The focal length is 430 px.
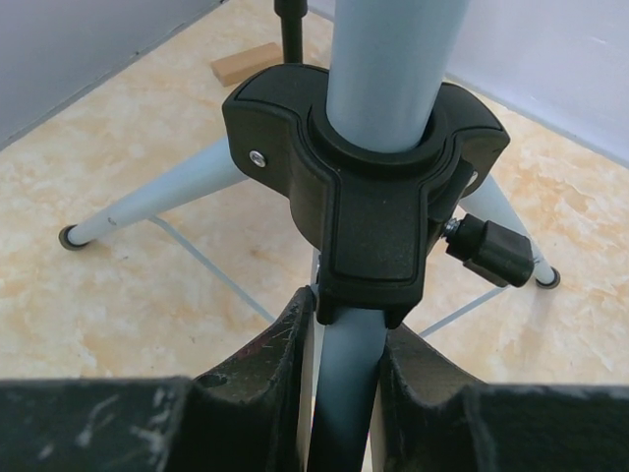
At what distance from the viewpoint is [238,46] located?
19.24 inches

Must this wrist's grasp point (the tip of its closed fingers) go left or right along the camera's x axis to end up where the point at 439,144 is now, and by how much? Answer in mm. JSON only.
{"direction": "right", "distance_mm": 21}

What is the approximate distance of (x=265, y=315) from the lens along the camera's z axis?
32.9 centimetres

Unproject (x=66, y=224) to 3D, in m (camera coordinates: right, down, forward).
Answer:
(-0.199, -0.009, 0.361)

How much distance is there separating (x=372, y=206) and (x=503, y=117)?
0.43m

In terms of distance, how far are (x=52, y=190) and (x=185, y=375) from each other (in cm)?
20.0

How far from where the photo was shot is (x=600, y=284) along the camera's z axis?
1.171ft

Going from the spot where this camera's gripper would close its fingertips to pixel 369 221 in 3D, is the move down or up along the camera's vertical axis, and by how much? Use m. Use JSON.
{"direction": "up", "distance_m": 0.025}

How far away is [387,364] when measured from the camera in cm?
8.4

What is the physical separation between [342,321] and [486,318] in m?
0.28

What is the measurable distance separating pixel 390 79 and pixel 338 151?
0.02 metres

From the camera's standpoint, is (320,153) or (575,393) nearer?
(575,393)

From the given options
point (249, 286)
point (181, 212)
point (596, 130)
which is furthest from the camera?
point (596, 130)

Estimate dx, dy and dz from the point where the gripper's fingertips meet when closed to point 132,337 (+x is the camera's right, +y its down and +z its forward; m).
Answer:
(-0.140, 0.051, 0.167)

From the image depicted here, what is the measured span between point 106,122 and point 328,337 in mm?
398

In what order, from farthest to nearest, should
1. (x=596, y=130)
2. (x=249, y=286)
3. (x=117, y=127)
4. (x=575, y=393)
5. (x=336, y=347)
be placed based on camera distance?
(x=596, y=130)
(x=117, y=127)
(x=249, y=286)
(x=336, y=347)
(x=575, y=393)

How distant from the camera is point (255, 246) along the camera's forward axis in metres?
0.36

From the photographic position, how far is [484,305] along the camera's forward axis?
1.120 ft

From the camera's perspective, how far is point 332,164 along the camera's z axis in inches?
4.00

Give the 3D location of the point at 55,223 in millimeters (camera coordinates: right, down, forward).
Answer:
(-207, -10, 360)

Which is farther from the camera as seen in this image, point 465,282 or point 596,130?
point 596,130

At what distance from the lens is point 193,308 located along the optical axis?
329 millimetres

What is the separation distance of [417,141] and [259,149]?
4.4 centimetres

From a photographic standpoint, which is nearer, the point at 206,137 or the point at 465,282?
the point at 465,282

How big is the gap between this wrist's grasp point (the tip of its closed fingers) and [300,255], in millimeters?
210

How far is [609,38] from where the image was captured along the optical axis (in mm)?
384

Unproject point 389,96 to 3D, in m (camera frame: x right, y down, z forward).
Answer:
(0.016, -0.030, 0.090)
